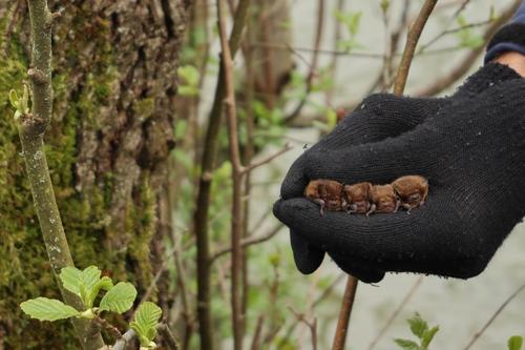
The estimated depth of the green leaf at column 47, row 309 from the camera is 66 centimeters.
The overall length of the green leaf at column 47, row 309 works out to 3 centimeters.
